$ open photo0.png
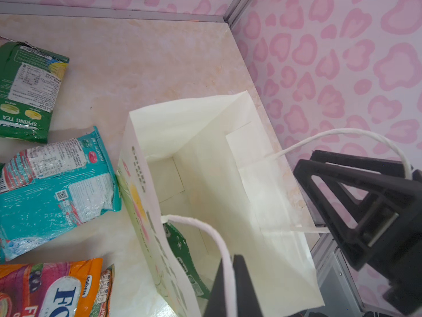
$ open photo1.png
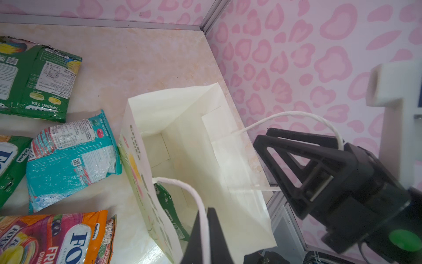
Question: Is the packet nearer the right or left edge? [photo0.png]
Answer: left

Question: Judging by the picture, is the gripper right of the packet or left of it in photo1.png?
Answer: right

